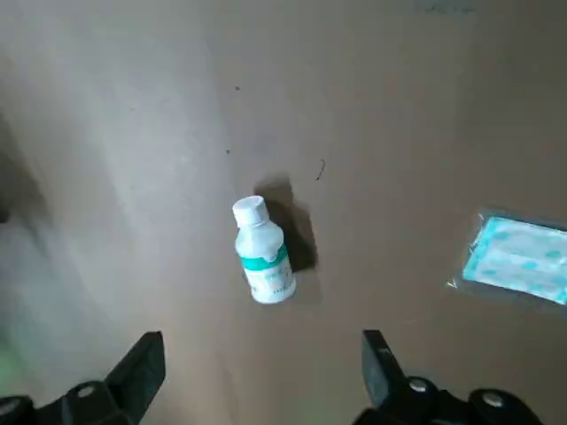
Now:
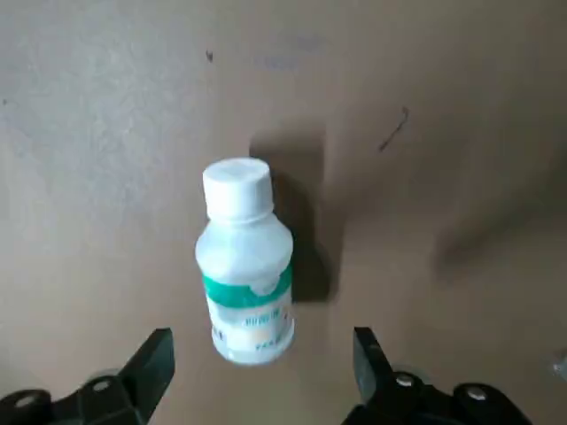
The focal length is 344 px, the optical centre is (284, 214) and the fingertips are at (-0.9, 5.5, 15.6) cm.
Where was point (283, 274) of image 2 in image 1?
[279, 250]
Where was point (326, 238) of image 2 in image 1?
[303, 230]
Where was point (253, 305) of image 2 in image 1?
[267, 267]
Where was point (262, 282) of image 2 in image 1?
[268, 254]
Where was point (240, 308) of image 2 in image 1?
[260, 270]
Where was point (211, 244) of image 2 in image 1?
[241, 240]
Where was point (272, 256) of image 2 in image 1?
[271, 241]
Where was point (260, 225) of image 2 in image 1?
[263, 226]
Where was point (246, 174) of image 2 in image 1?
[252, 203]
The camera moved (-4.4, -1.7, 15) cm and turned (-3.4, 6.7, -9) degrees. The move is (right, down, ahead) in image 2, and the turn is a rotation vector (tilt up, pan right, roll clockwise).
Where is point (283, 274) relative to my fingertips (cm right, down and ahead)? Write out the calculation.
Match in image 1: (279, 250)
Lens distortion: small
Corrected for the turn = (279, 250) rotated by (3.4, -6.7, 9) degrees = (235, 225)
Shift in y = 225 - 274 = -49 px
Pixels from centre = 225 - 214 = 11 px
Depth = (focal length * move down - pixels from centre * move ahead) / shift = (344 * (-1.7) - 11 * 15) / (-49) = (-584.8 - 165) / (-49) = -749.8 / (-49) = 15.3 cm
Right of the camera = (x - centre x) * depth / focal length = (283 - 284) * 15.3 / 344 = 0.0 cm
Down from the camera = (y - centre y) * depth / focal length = (274 - 214) * 15.3 / 344 = 2.7 cm
From the fingertips = (right, down, depth) - fingertips = (0.0, 2.7, 15.3) - (-0.9, 5.5, 15.6) = (0.9, -2.8, -0.3) cm
If I closed now, would that point be between the fingertips? no
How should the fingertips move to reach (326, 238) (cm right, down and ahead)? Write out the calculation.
Match in image 1: (303, 230)
Lens distortion: small
Corrected for the turn = (303, 230) rotated by (3.4, -6.7, 9) degrees = (262, 209)
Shift in x = 262 - 326 = -64 px
Pixels from centre = 262 - 284 = -22 px
Depth = (focal length * move right - pixels from centre * move ahead) / shift = (344 * (-4.4) - (-22) * 15) / (-64) = (-1513.6 - (-330)) / (-64) = -1183.6 / (-64) = 18.5 cm
Right of the camera = (x - centre x) * depth / focal length = (326 - 284) * 18.5 / 344 = 2.3 cm
Down from the camera = (y - centre y) * depth / focal length = (238 - 214) * 18.5 / 344 = 1.3 cm
From the fingertips = (right, down, depth) - fingertips = (2.3, 1.3, 18.5) - (-0.9, 5.5, 15.6) = (3.2, -4.2, 2.9) cm
If I closed now, would that point be between the fingertips? no
